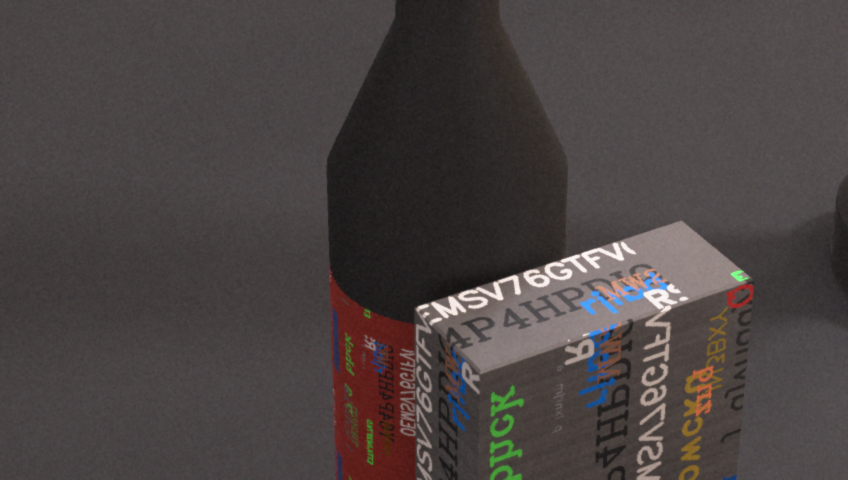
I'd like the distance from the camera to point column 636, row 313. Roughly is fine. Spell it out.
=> seventy-one centimetres
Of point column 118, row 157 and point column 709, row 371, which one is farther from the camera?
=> point column 118, row 157
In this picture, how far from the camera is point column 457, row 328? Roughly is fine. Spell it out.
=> seventy centimetres
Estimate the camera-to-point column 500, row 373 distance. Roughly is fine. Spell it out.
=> sixty-nine centimetres
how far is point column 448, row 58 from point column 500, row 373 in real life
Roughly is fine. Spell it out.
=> ten centimetres
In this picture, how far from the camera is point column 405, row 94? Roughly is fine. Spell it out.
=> seventy-one centimetres
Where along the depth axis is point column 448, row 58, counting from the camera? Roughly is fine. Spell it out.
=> seventy-one centimetres
